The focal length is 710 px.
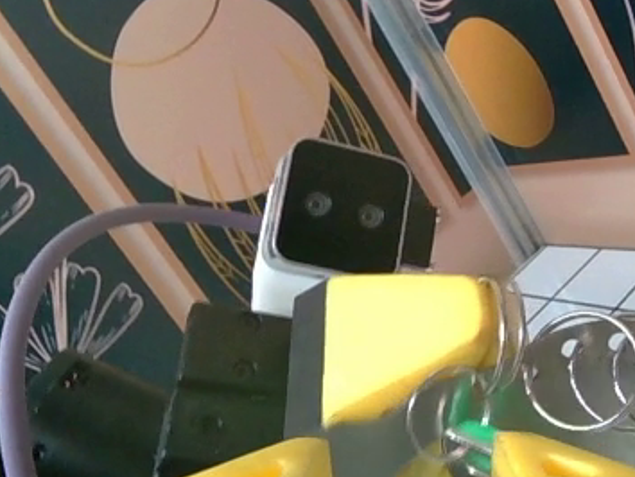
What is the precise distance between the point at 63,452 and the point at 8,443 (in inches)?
1.84

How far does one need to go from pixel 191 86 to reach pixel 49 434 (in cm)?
61.4

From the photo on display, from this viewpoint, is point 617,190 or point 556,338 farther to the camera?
point 617,190

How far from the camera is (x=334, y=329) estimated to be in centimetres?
15.1

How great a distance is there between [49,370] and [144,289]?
1.768 ft

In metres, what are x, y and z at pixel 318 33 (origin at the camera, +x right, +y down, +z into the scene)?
(0.002, -0.253, 0.867)

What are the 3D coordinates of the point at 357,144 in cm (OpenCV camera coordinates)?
(5.2, -11.9, 89.2)

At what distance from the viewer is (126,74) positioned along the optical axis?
30.81 inches

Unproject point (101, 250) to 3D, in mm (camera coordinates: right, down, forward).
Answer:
(-226, 11, 777)

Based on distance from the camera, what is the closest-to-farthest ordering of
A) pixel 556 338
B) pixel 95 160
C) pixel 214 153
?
pixel 556 338 → pixel 95 160 → pixel 214 153

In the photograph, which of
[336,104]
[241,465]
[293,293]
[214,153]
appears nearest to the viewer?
[241,465]

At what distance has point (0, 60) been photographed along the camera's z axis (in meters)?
0.734

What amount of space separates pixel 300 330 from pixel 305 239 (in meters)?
0.055

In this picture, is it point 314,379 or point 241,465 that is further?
point 314,379

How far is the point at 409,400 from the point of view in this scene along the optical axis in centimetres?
13.7

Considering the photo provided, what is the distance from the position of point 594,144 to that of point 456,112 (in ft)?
0.666

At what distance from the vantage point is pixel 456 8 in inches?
32.36

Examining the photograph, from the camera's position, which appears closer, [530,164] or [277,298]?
[277,298]

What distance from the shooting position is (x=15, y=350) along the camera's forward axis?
21.0 cm

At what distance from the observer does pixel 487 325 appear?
0.438ft

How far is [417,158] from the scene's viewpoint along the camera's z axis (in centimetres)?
92.7

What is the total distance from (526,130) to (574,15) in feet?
0.645

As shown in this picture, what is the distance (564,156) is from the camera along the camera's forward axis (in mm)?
830
